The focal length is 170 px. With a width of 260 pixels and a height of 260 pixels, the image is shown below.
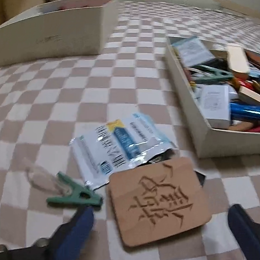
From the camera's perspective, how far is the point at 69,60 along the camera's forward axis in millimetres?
336

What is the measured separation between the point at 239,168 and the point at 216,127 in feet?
0.19

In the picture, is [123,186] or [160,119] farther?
[160,119]

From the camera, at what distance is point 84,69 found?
30.6 centimetres

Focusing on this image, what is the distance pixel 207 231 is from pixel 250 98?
167 mm

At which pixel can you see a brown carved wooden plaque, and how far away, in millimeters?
(159, 200), 124 millimeters

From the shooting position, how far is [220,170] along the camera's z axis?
0.16 m

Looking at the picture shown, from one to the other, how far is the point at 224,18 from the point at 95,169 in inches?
40.15

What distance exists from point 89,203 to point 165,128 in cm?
12.4

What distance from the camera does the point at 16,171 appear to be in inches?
6.10

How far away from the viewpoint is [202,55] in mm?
246

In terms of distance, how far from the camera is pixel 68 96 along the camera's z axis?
0.24 metres

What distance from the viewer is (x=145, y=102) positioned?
235 millimetres

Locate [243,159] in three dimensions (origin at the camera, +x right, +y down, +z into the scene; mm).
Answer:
(134, 31, 170)

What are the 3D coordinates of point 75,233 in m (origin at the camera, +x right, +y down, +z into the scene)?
(-0.032, 0.054, 0.077)

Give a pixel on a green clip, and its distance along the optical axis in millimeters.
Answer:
(74,197), 133 millimeters

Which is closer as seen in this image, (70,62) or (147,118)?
(147,118)

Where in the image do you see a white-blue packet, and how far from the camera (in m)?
(119, 146), 0.171 m

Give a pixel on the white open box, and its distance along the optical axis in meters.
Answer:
[201,123], 0.156 meters

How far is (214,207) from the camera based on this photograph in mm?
133

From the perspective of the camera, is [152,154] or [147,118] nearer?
[152,154]
